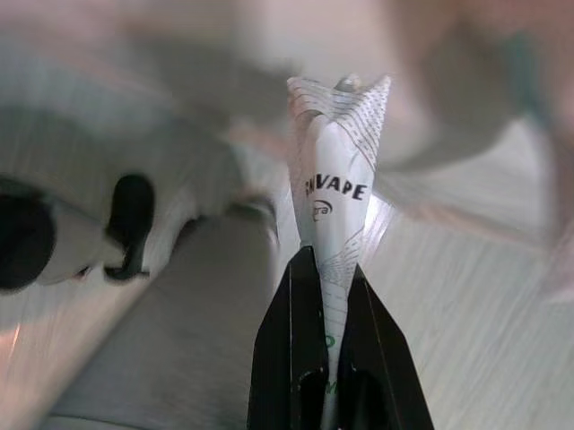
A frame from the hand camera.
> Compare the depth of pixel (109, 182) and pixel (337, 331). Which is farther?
pixel (109, 182)
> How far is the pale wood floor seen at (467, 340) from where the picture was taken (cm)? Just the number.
68.5
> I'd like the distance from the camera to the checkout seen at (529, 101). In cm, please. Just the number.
not found
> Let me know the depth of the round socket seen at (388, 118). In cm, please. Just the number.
not in view
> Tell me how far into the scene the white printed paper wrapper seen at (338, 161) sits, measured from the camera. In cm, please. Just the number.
7.9
